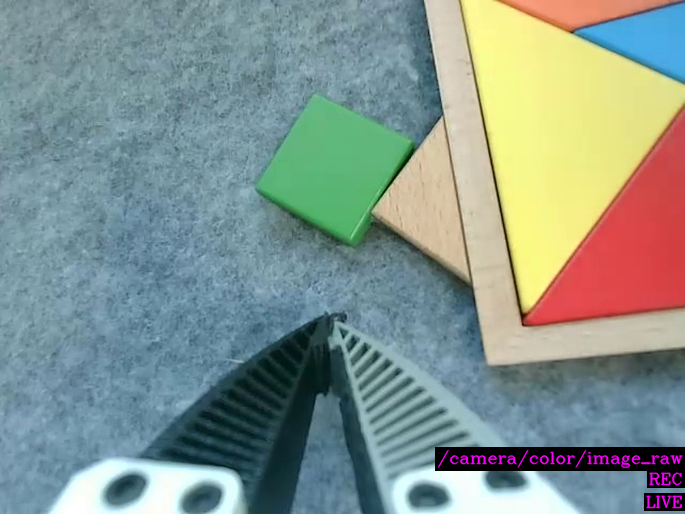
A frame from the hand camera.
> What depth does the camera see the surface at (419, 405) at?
approx. 93 millimeters
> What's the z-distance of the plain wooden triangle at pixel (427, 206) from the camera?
approx. 137 millimeters
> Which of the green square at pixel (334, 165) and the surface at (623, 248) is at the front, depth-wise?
the surface at (623, 248)
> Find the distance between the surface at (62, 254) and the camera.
approx. 180 millimeters
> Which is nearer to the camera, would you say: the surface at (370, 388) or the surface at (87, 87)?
the surface at (370, 388)
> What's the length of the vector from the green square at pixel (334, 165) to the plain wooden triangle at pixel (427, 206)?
approx. 31 millimeters
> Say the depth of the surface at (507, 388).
approx. 132 millimeters
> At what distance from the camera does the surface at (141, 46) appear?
approx. 187 millimeters
